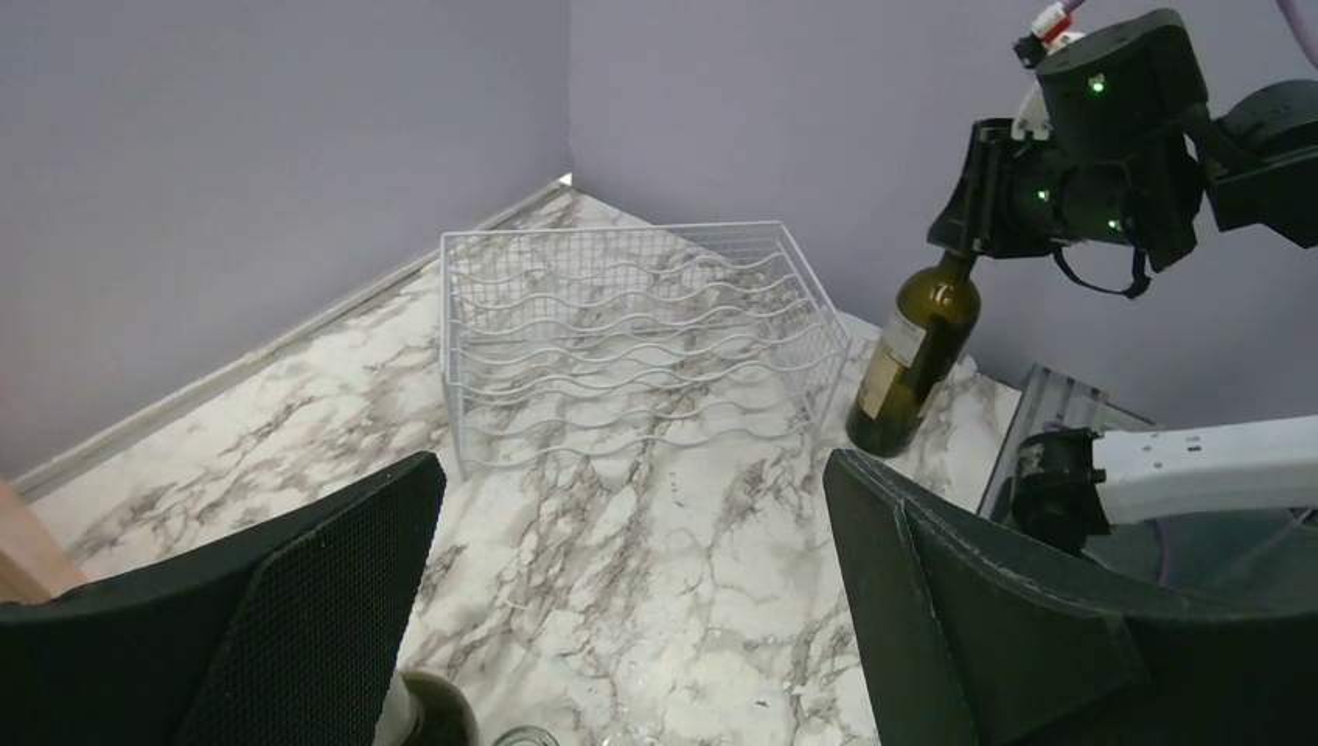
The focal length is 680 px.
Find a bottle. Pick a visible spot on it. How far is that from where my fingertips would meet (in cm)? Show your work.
Where the fingertips would meet: pixel (632, 466), depth ≈ 14.9 cm
Bottle: pixel (931, 322), depth ≈ 59.8 cm
Forward = object depth − fingertip depth = 59.8 − 14.9 = 44.9 cm
Right of the fingertips ≈ 24.4 cm
Down from the fingertips ≈ -7.1 cm
Total distance = √(forward² + right² + down²) = √(44.9² + 24.4² + (-7.1)²) = 51.6 cm
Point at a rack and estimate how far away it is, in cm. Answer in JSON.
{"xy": [638, 338], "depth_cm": 81.9}
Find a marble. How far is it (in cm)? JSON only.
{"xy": [633, 620], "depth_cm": 56.6}
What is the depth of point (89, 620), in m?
0.062
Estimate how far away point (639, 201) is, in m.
1.055
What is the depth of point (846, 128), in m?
0.814
